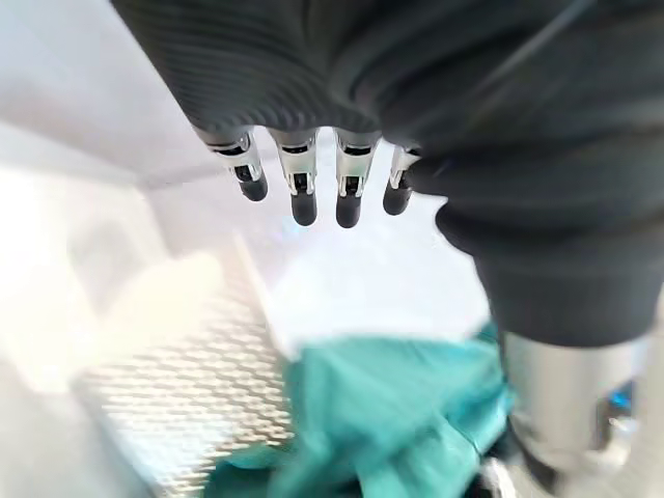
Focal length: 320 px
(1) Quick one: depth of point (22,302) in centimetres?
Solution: Approx. 20.2 centimeters.
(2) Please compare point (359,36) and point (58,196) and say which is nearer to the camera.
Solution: Point (359,36).
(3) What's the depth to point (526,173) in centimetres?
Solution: Approx. 6.3 centimeters.
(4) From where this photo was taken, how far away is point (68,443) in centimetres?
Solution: Approx. 20.3 centimeters.
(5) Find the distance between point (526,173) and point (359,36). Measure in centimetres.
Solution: Approx. 4.0 centimeters.
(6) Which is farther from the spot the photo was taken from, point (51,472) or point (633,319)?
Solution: Point (51,472).
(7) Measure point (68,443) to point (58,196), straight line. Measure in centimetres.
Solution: Approx. 21.3 centimeters.
